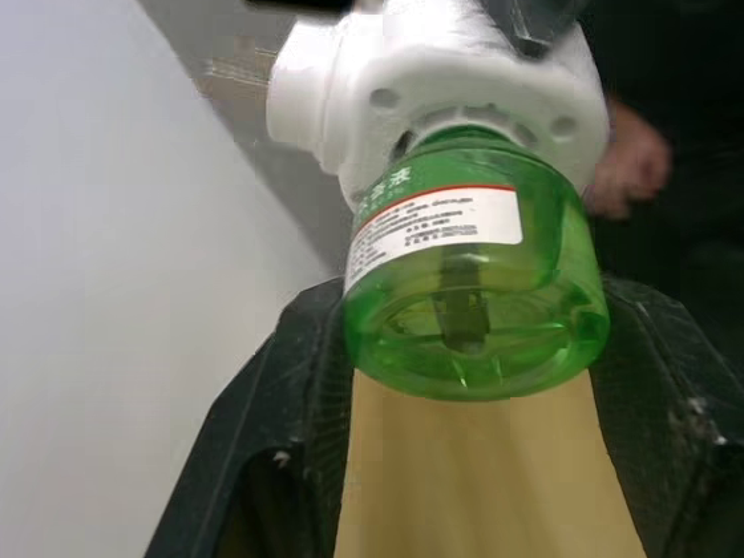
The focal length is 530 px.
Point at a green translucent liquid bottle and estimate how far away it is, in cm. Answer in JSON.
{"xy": [476, 302], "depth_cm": 7.3}
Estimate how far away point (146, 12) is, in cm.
63.1
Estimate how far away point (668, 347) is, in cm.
6.6
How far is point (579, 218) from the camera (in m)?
0.09
